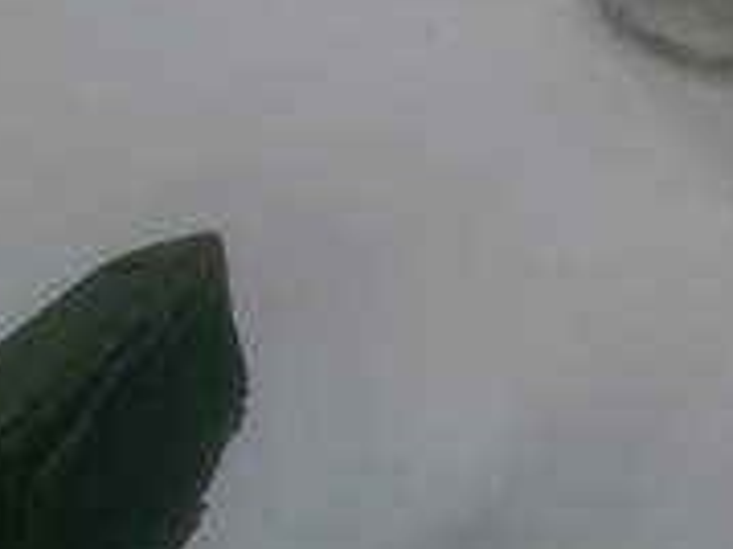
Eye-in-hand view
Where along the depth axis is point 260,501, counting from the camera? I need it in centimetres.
16.4
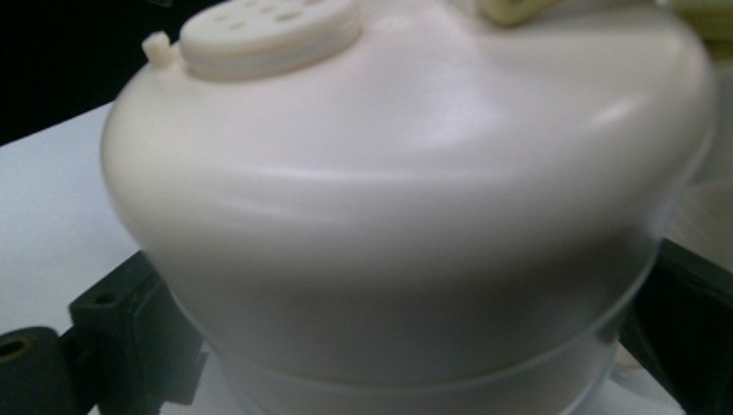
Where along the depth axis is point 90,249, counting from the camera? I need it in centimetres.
20.2
